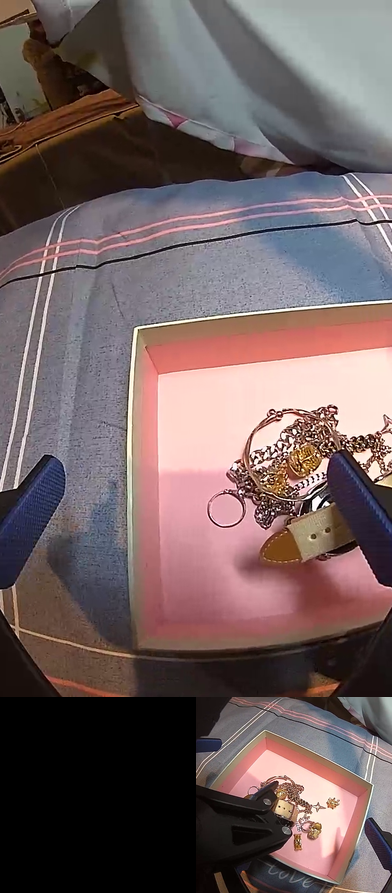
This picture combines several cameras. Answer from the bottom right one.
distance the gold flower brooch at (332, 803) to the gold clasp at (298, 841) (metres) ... 0.081
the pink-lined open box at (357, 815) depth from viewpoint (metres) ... 0.169
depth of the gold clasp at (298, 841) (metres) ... 0.171
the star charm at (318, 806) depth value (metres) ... 0.198
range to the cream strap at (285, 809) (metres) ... 0.137
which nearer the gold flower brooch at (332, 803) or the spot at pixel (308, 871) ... spot at pixel (308, 871)
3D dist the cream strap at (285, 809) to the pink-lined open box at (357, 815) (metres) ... 0.109
